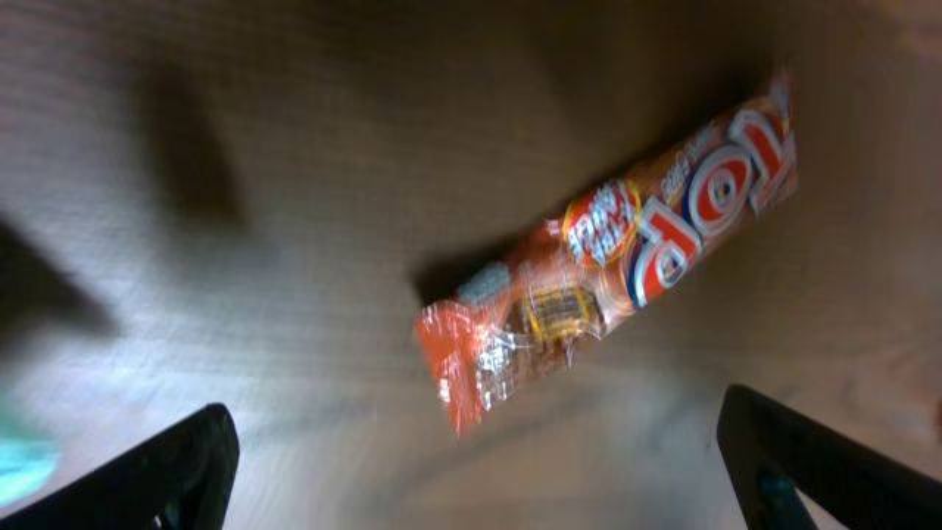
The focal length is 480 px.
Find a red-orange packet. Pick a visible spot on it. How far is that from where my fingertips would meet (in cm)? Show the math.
Where the fingertips would meet: pixel (465, 438), depth: about 9.5 cm
Red-orange packet: pixel (607, 255), depth: about 16.7 cm
Forward = object depth - fingertip depth = 16.7 - 9.5 = 7.2 cm
Right of the fingertips: about 4.9 cm
Down from the fingertips: about -3.7 cm
Straight-line distance = sqrt(forward^2 + right^2 + down^2) = sqrt(7.2^2 + 4.9^2 + (-3.7)^2) = 9.5 cm
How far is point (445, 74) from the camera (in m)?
0.140
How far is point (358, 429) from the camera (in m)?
0.166
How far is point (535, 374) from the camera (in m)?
0.165
